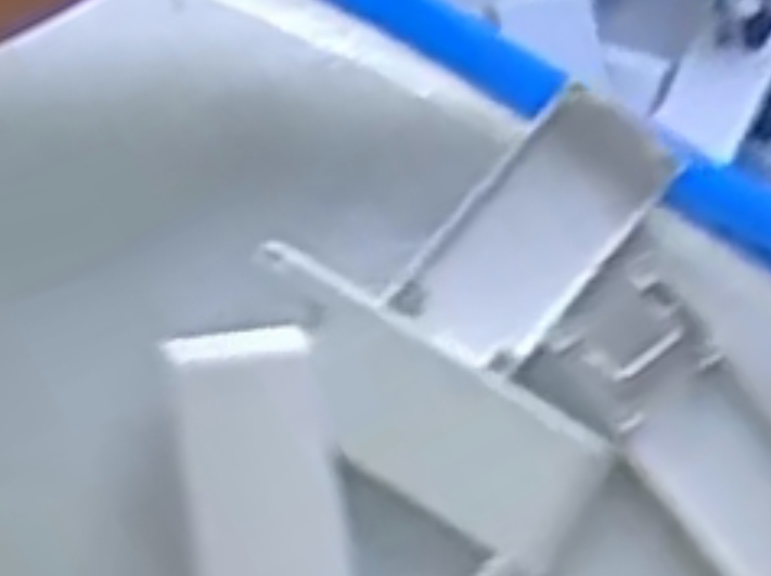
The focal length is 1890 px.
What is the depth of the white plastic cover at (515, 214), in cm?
51.2
